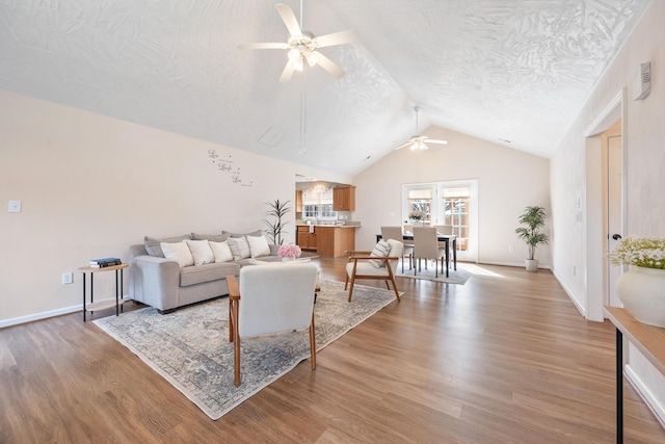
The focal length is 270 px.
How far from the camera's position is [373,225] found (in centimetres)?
781

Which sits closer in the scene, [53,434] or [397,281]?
[53,434]

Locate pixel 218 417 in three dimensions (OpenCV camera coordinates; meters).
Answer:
(-0.63, 1.08, 1.47)

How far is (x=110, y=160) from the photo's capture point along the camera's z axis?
11.1 feet

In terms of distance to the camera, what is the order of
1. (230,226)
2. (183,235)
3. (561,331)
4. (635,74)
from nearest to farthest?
1. (635,74)
2. (561,331)
3. (183,235)
4. (230,226)

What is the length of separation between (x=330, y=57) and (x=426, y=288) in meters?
3.62

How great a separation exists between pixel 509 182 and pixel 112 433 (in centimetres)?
722

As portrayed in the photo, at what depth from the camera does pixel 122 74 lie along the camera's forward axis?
2.94 meters

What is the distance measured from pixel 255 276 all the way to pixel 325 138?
4432mm

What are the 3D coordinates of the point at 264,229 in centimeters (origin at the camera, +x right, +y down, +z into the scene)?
(-142, 15, 554)

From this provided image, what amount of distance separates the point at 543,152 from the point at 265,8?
5523 mm

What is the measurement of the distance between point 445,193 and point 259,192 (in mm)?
4606

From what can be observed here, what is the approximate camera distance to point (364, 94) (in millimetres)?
4652

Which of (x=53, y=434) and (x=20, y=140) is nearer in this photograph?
(x=53, y=434)

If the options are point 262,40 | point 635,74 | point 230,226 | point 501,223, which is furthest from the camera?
point 501,223

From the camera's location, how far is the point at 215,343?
2.31 metres

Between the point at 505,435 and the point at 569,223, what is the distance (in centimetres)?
346

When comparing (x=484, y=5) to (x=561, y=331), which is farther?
(x=561, y=331)

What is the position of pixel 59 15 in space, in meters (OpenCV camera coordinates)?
(-2.32, -1.76, 2.26)

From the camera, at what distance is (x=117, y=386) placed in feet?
5.72

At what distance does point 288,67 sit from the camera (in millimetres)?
2670

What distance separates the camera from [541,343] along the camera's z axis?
2342 millimetres

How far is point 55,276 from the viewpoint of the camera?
9.84 feet
